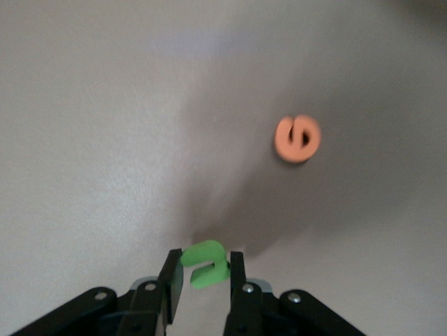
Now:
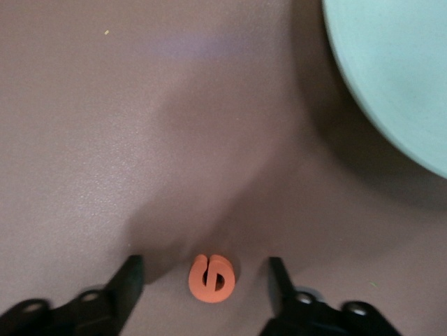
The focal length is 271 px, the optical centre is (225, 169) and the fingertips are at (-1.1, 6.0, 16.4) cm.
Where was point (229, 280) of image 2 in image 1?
[315, 133]
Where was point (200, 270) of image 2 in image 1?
[285, 131]
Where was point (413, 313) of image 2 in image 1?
out of view
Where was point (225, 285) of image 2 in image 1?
[312, 139]
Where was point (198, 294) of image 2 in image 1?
[287, 152]
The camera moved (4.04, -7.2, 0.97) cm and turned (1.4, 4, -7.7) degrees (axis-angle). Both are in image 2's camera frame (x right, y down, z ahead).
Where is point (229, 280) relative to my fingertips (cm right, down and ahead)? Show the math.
Match in image 1: (315, 133)
Lens distortion: small
Corrected for the turn = (315, 133) rotated by (-1.4, -4, 7.7) degrees = (298, 151)
Disparity in y = 151 − 280 = -129 px
Pixels from centre = 151 − 169 = -18 px
Depth = (focal length × move down − pixels from centre × move ahead) / disparity = (271 × (-7.2) − (-18) × 0.97) / (-129) = (-1951.2 − (-17.46)) / (-129) = -1933.74 / (-129) = 15.0 cm
Right of the camera = (x − centre x) × depth / focal length = (229 − 225) × 15.0 / 271 = 0.2 cm
Down from the camera = (y − centre y) × depth / focal length = (280 − 169) × 15.0 / 271 = 6.1 cm
From the fingertips = (right, down, depth) − fingertips = (0.2, 6.1, 15.0) − (-1.1, 6.0, 16.4) = (1.3, 0.1, -1.4) cm
If I closed now, would that point be between the fingertips? yes
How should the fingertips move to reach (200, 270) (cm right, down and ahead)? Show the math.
Match in image 1: (285, 131)
Lens distortion: small
Corrected for the turn = (285, 131) rotated by (-1.4, -4, 7.7) degrees = (269, 145)
Disparity in y = 145 − 270 = -125 px
Pixels from centre = 145 − 169 = -24 px
Depth = (focal length × move down − pixels from centre × move ahead) / disparity = (271 × (-7.2) − (-24) × 0.97) / (-125) = (-1951.2 − (-23.28)) / (-125) = -1927.92 / (-125) = 15.4 cm
Right of the camera = (x − centre x) × depth / focal length = (200 − 225) × 15.4 / 271 = -1.4 cm
Down from the camera = (y − centre y) × depth / focal length = (270 − 169) × 15.4 / 271 = 5.7 cm
From the fingertips = (right, down, depth) − fingertips = (-1.4, 5.7, 15.4) − (-1.1, 6.0, 16.4) = (-0.3, -0.3, -1.0) cm
If I closed now, would that point be between the fingertips? yes
